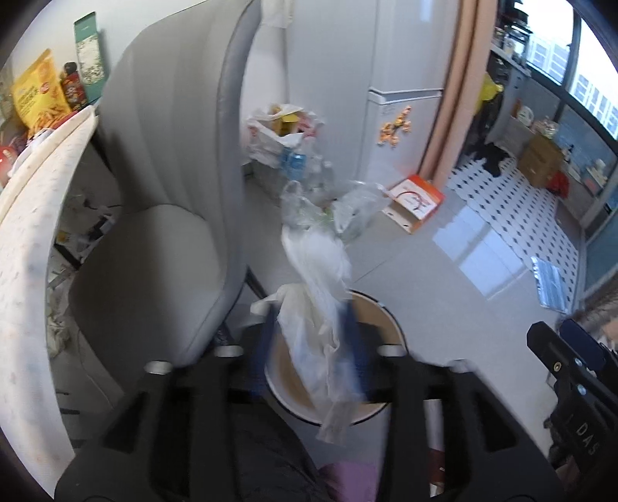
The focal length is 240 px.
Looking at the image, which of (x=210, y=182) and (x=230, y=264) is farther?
(x=230, y=264)

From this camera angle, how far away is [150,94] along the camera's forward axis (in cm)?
32.7

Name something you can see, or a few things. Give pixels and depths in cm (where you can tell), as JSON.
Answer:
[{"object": "dotted cloth", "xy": [23, 278]}, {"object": "bin", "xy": [387, 317], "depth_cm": 39.2}, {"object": "grey padded chair", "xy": [162, 185], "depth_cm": 48.4}, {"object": "white tissue", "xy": [314, 305]}]

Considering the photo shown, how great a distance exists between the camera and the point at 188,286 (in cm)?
39.5

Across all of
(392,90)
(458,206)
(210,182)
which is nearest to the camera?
(210,182)

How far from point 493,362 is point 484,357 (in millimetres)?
56

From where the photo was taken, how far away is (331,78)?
2.293 feet

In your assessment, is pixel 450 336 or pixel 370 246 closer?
pixel 450 336

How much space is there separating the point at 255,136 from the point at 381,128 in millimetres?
501

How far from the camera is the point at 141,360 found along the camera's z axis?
310mm

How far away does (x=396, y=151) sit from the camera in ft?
2.79

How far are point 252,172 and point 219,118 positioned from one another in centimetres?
103.5

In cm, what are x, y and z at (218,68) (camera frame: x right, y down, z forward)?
(-9.5, -18.8, 18.5)

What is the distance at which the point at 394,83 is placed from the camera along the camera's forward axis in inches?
22.66

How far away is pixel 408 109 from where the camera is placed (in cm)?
69.8

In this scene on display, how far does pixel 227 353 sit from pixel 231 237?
0.28 m

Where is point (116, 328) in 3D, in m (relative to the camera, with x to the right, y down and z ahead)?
(-0.380, 0.160, 0.334)

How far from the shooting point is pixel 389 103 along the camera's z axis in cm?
62.6
